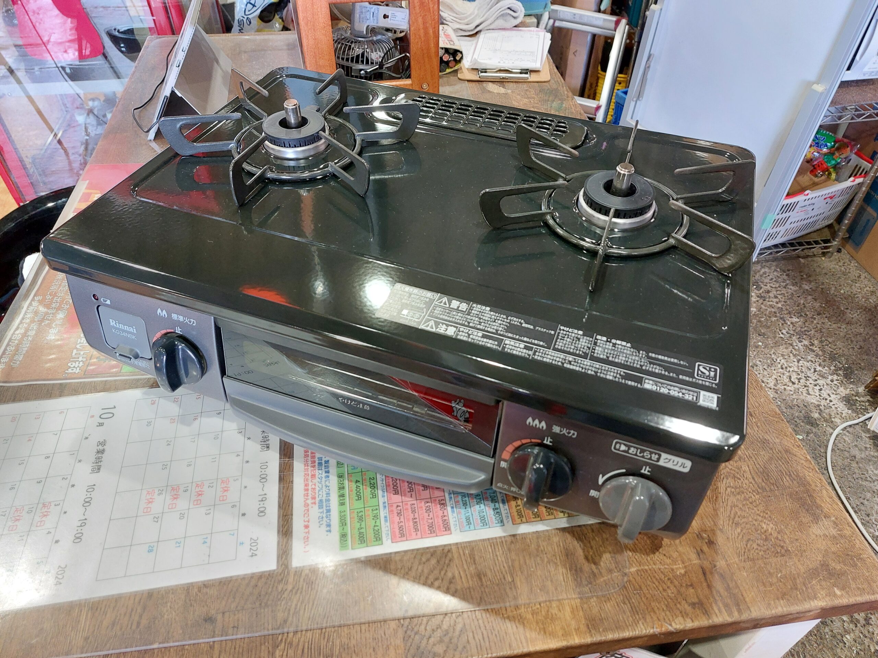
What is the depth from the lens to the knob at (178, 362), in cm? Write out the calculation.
Edges: (173, 332), (173, 392)
Physical size across the view ~ 5.2 cm
Size in the image = 392 - 332 = 60 px
Focal length ~ 610 px
Depth = focal length * physical size / size in the image = 610 * 5.2 / 60 = 52.9 cm
